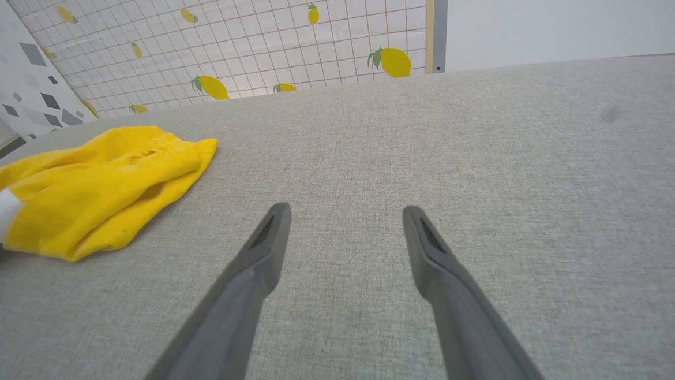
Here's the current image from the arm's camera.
Depth check: is the spot at (157,158) in front of the spot at (528,194) from the camera's point of view? (Y/N) N
The spot at (476,331) or the spot at (290,111), which one's closer? the spot at (476,331)
please estimate depth for the spot at (318,207) ~18.3 cm
Is distance camera to the spot at (36,349) smaller than 30 cm? (Y/N) Y
Estimate the distance between the camera and the spot at (205,69). ~87.9 cm
